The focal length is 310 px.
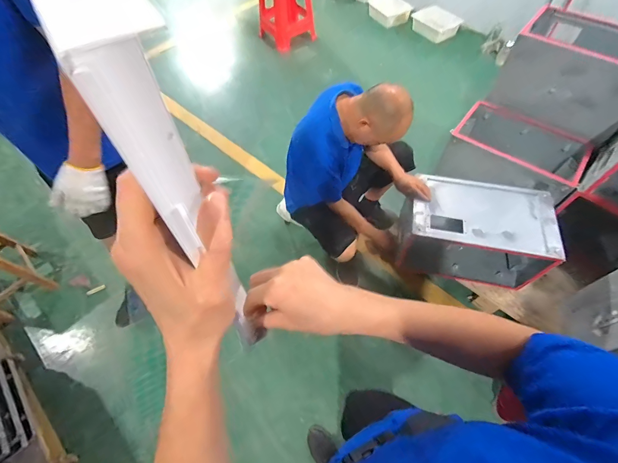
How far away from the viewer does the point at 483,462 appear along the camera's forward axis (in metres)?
0.23

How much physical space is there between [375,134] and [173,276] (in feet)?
3.20

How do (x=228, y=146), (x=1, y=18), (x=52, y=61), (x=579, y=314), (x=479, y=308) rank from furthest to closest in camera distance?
1. (x=228, y=146)
2. (x=479, y=308)
3. (x=579, y=314)
4. (x=52, y=61)
5. (x=1, y=18)

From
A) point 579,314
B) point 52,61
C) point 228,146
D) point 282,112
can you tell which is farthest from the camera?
point 282,112

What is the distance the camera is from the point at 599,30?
1.30 metres

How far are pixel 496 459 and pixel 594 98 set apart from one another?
1536 millimetres

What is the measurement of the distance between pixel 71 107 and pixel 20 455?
4.215ft

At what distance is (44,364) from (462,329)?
6.209 ft

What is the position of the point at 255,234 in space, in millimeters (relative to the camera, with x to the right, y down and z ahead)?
(-297, 16, 1704)

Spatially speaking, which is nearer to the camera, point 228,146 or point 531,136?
point 531,136

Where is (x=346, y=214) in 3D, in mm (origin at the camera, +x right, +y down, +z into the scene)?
(163, -72, 1333)

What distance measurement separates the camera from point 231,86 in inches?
93.07

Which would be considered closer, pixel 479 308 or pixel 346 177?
pixel 346 177

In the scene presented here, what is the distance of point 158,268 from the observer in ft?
0.57

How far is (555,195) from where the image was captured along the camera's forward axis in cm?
125.4

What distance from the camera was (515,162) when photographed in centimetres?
128.4

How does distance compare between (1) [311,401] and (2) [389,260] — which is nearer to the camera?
(1) [311,401]

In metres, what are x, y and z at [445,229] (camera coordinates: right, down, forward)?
(0.518, -0.009, 1.163)

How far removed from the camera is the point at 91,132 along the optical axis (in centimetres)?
71.4

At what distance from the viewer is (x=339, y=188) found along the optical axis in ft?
4.04

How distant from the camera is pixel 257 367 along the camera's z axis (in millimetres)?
1321

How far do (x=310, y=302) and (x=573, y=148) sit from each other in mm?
1594

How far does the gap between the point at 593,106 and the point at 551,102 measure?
0.456 ft
